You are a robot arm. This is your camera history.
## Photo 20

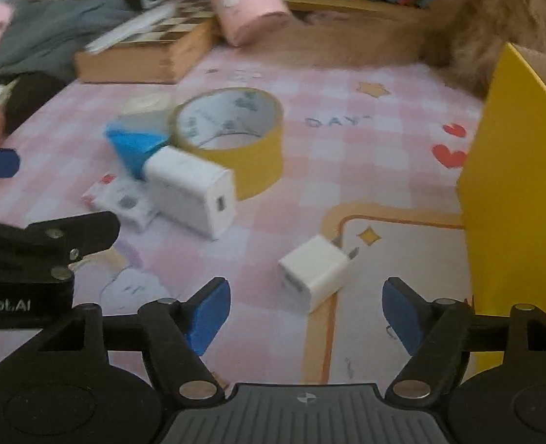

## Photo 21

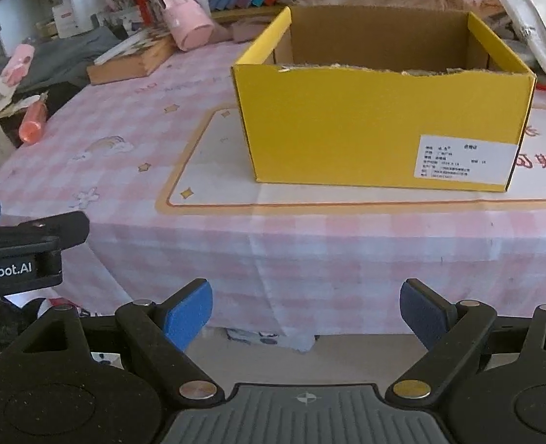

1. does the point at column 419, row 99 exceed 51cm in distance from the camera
No.
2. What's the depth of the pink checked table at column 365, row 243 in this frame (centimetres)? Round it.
28cm.
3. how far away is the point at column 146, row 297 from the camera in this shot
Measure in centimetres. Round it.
42cm.
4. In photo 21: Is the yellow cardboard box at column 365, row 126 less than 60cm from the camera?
Yes.
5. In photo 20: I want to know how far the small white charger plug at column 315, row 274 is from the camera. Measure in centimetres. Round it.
18cm.
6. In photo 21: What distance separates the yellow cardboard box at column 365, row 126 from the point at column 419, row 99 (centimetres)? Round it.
5cm.
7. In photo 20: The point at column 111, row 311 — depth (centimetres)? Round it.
19cm.
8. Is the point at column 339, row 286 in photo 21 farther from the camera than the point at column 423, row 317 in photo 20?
Yes.
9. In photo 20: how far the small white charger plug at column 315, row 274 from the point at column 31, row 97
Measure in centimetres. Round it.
43cm.
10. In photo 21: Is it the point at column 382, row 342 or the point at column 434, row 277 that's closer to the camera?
The point at column 434, row 277.
